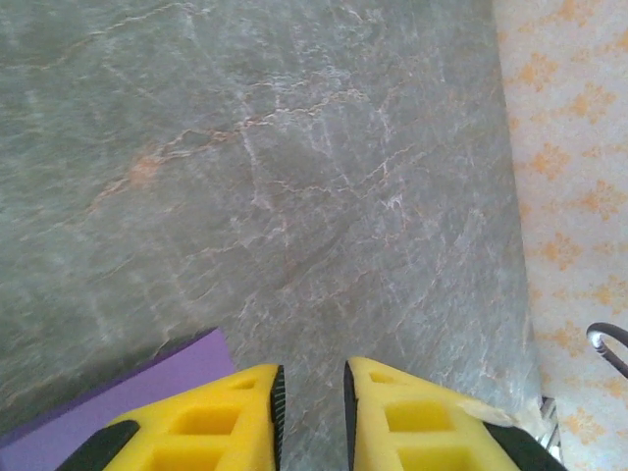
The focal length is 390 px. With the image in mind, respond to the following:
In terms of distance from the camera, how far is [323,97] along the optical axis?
0.862ft

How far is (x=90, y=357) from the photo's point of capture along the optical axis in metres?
0.148

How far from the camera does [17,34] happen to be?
13.9 centimetres

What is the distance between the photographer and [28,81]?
0.140 meters

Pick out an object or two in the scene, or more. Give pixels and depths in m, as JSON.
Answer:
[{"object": "sheet", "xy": [148, 388], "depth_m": 0.149}]

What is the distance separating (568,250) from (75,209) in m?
0.671

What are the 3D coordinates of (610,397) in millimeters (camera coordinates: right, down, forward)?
(462, 247, 587)

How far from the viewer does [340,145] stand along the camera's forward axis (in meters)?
0.272

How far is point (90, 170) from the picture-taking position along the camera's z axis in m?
0.153

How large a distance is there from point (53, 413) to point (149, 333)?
44 mm

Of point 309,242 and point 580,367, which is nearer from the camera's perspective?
point 309,242

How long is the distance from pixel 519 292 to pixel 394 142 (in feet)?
1.170

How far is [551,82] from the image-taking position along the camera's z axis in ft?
1.924

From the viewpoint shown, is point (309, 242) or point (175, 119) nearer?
point (175, 119)

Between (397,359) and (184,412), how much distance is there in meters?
0.259

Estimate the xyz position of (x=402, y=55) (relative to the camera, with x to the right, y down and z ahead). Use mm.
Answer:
(85, -165, 349)

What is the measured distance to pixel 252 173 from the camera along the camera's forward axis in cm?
21.3

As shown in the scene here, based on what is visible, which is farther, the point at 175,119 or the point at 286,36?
the point at 286,36
